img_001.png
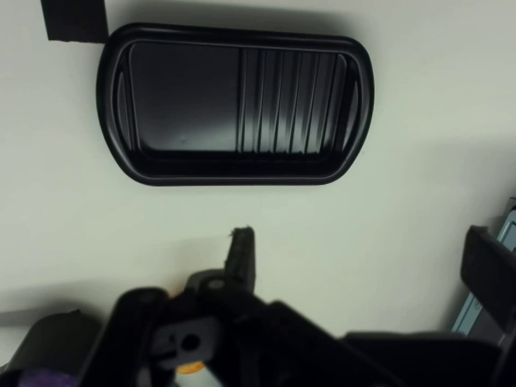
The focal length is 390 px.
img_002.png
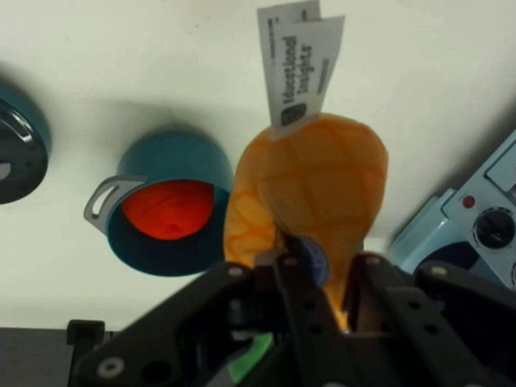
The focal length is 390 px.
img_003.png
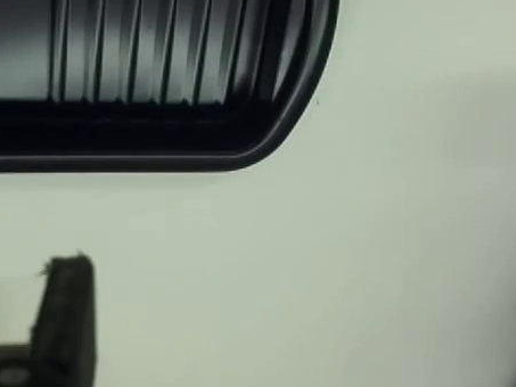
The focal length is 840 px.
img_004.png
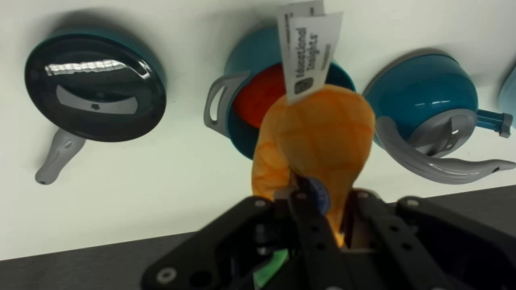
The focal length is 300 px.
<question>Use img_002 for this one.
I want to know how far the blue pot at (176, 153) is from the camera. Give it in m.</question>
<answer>0.307 m</answer>
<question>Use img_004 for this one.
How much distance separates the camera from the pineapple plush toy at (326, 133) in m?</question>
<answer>0.146 m</answer>
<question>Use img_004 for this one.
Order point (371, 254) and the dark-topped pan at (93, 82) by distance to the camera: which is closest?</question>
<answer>point (371, 254)</answer>
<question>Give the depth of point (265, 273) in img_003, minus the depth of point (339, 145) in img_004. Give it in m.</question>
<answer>0.370 m</answer>
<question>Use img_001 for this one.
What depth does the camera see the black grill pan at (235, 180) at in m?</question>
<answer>0.414 m</answer>
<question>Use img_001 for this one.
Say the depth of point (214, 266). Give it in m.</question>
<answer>0.503 m</answer>
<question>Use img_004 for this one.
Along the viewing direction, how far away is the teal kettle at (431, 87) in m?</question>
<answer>0.291 m</answer>
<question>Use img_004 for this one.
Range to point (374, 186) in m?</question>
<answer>0.491 m</answer>
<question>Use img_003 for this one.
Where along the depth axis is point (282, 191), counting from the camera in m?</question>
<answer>0.484 m</answer>
